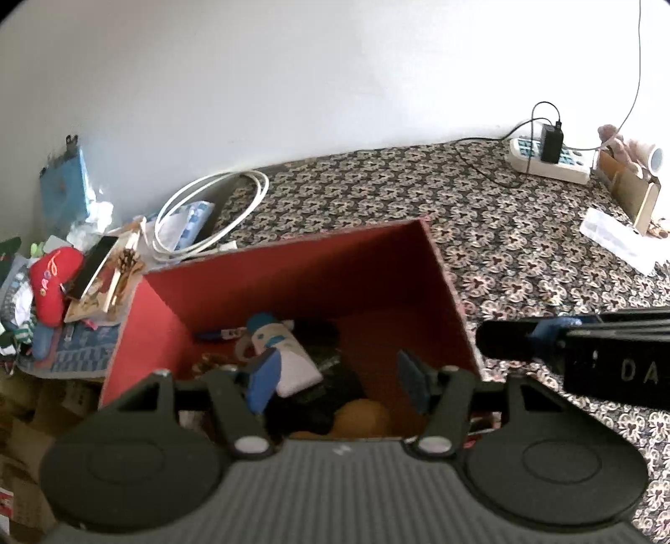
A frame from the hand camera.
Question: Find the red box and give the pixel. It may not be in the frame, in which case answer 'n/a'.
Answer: <369, 268>

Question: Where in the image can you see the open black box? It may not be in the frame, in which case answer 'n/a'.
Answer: n/a

